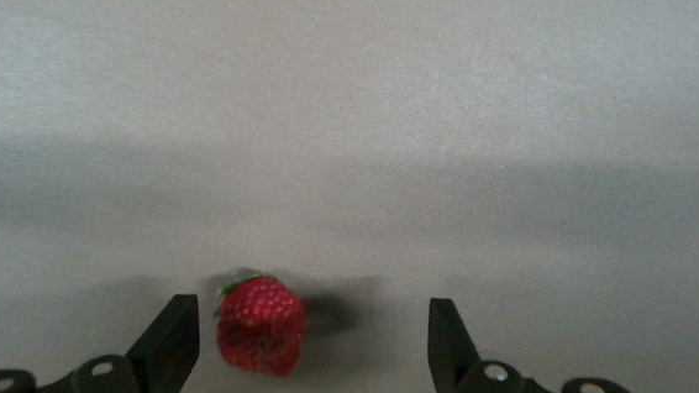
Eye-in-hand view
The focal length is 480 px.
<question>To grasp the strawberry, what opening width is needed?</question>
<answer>Approx. 1.2 inches.</answer>
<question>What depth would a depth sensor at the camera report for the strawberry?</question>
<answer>Approx. 6.3 inches.</answer>
